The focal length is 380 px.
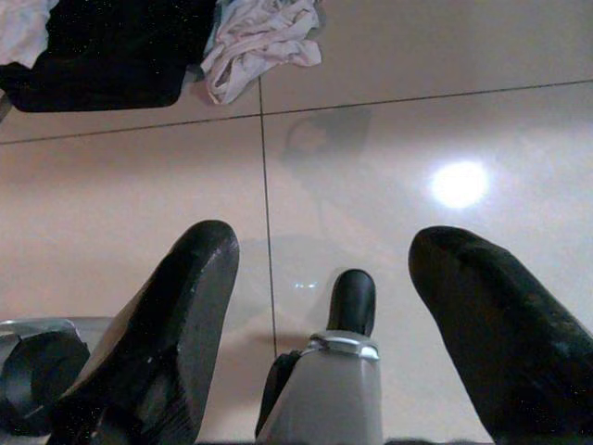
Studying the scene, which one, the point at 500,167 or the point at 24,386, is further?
the point at 500,167

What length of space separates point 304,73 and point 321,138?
0.398 ft

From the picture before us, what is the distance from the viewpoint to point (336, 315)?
607mm

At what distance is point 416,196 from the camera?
0.626 m

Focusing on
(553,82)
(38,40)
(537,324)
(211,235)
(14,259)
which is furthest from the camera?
(14,259)

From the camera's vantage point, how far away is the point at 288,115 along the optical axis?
66.1 cm

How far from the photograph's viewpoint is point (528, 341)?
6.0 cm

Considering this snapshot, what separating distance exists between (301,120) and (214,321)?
1.989 ft

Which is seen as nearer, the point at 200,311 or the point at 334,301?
the point at 200,311

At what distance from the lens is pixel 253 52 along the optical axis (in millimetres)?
648

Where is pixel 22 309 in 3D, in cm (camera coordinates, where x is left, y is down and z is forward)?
(52.7, 17.8, 71.0)

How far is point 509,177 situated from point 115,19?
638 millimetres

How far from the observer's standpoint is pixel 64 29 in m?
0.499

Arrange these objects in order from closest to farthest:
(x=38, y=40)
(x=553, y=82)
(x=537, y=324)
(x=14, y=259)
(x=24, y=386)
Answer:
(x=537, y=324)
(x=24, y=386)
(x=38, y=40)
(x=553, y=82)
(x=14, y=259)

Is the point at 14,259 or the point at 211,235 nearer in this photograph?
the point at 211,235

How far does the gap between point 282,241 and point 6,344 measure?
16.21 inches

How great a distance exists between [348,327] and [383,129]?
0.335m

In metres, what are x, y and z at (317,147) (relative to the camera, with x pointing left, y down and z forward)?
(-0.034, -0.120, 0.652)

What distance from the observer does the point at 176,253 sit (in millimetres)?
78

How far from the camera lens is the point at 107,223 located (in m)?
0.696

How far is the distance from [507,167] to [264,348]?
1.666 ft

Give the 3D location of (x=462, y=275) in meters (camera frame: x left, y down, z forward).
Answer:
(-0.034, 0.012, 0.077)

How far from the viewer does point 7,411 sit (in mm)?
276
